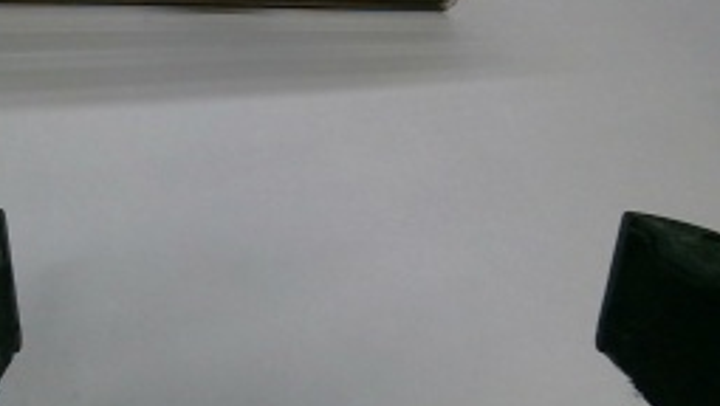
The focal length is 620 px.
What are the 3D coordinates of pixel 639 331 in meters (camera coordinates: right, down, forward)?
(0.039, 0.018, 0.092)

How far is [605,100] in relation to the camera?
0.294 metres

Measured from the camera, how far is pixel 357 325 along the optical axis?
0.493 ft

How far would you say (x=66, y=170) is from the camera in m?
0.139

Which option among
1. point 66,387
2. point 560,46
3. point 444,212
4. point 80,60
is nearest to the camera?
point 66,387

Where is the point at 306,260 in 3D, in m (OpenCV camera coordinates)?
(-0.014, 0.015, 0.155)

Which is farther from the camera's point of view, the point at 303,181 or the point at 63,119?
the point at 303,181

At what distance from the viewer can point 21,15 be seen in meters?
0.166

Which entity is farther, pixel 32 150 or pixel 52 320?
pixel 32 150

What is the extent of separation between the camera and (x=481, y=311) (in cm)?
17.3

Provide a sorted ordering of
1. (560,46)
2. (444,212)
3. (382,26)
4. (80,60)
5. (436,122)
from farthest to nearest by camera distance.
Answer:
(560,46)
(382,26)
(436,122)
(444,212)
(80,60)

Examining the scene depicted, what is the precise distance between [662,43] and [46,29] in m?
0.335

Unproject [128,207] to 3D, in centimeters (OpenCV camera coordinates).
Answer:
(-5.6, 0.1, 14.1)

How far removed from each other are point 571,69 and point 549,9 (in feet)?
0.166

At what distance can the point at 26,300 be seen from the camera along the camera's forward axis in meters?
0.116

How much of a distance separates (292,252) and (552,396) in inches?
3.03

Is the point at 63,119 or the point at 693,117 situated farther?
the point at 693,117

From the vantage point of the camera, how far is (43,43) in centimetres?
16.2

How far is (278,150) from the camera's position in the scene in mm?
176

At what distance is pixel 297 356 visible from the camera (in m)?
0.137

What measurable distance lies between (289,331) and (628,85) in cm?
24.3

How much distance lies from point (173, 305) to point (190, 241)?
0.73 inches

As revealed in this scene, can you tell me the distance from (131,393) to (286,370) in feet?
0.113
